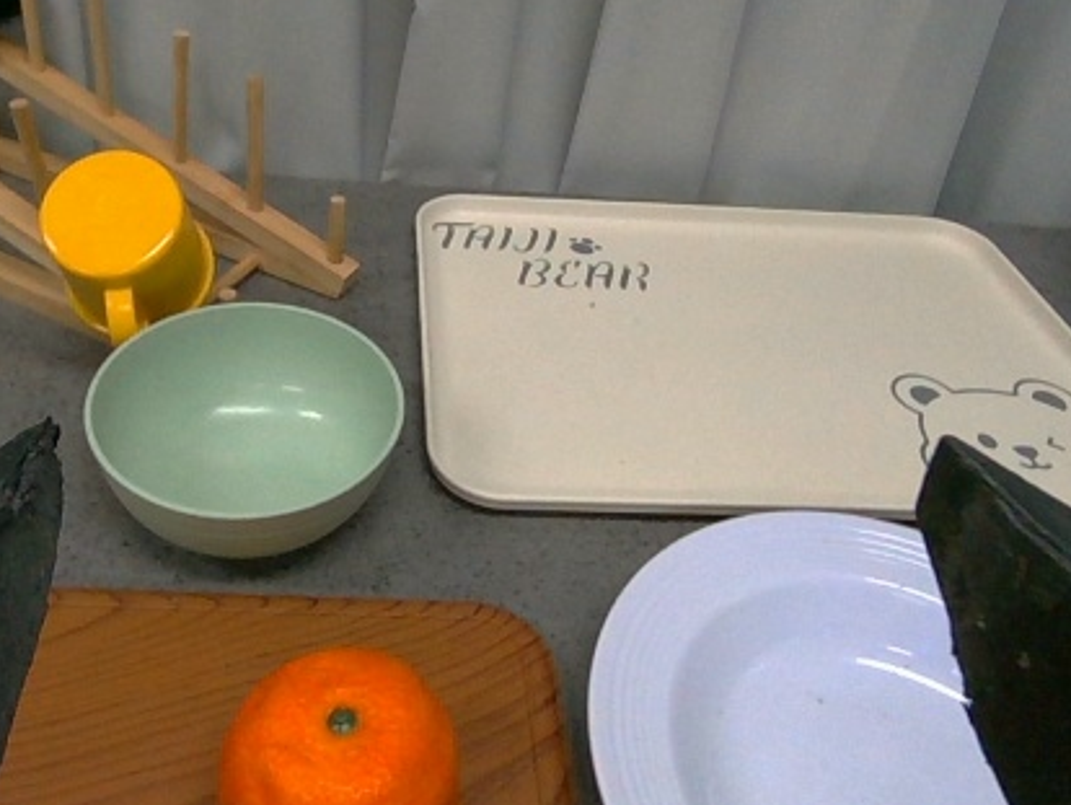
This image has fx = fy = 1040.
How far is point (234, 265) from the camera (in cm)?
62.0
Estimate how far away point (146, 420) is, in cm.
47.3
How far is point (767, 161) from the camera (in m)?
0.719
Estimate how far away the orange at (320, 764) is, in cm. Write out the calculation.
Actual size: about 7.1 cm
Opposite edges: (221, 764), (459, 764)
Size in pixels = 459 - 221 = 238 px
Distance = focal length * actual size / size in pixels = 1040 * 7.1 / 238 = 31.0 cm
